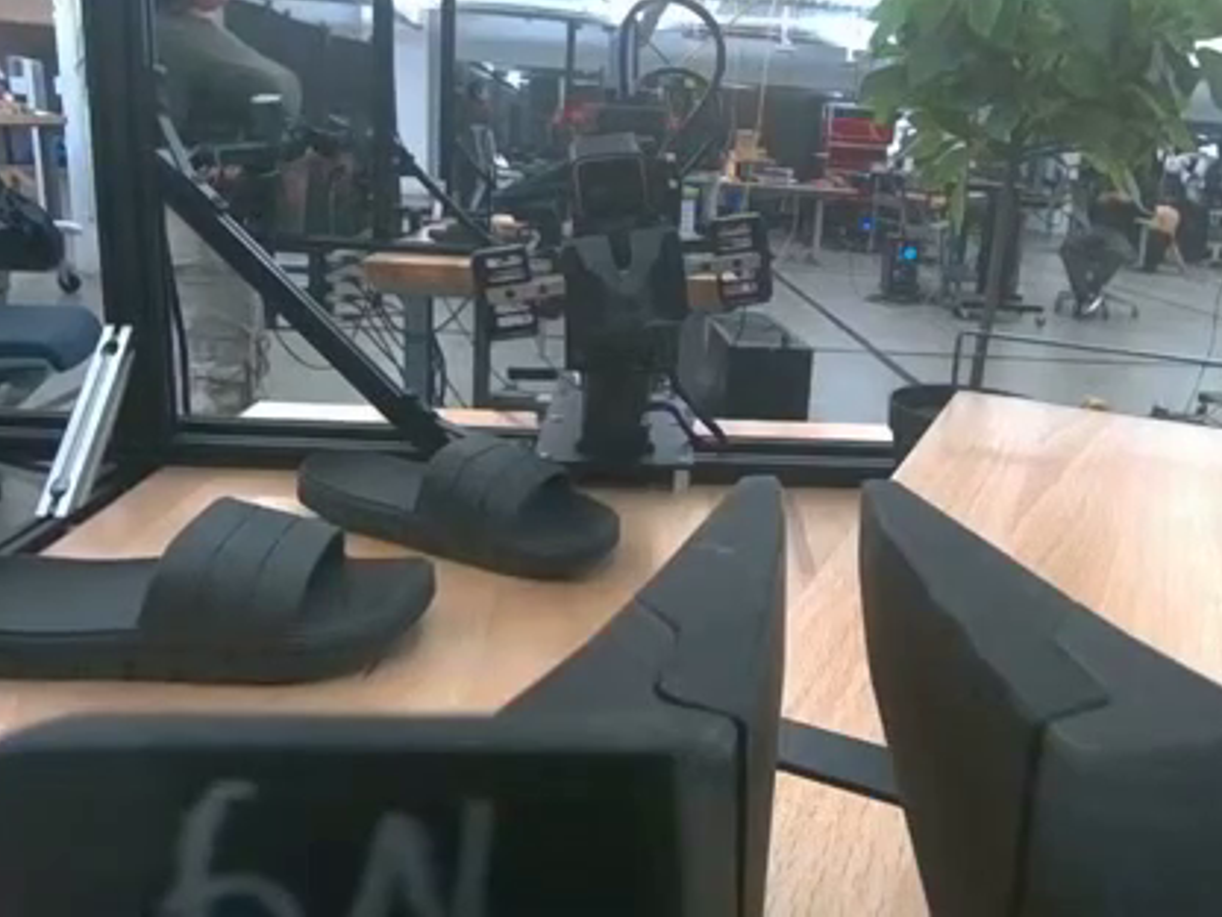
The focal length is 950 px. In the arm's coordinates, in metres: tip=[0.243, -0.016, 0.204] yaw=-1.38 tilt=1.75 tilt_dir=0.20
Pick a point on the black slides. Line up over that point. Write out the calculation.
Black slides: at (186, 592)
Spot straight below the gripper: below the image
Error right in the image: about -0.257 m
Error up in the image: about 0.319 m
Image right, in the arm's axes = (cos(yaw), sin(yaw)) = (cos(-1.38), sin(-1.38)) = (0.190, -0.982)
Image up, in the arm's axes = (-sin(yaw), cos(yaw)) = (0.982, 0.190)
Move = error right * image right + error up * image up = -0.257 * (0.190, -0.982) + 0.319 * (0.982, 0.190) = (0.264, 0.313) m
Goal = tip + move = (0.243, -0.016) + (0.264, 0.313) = (0.507, 0.297) m
Distance to move = sqrt(0.264^2 + 0.313^2) = 0.409 m
Lined up already (within 0.02 m)? 0.409 >= 0.02, so no
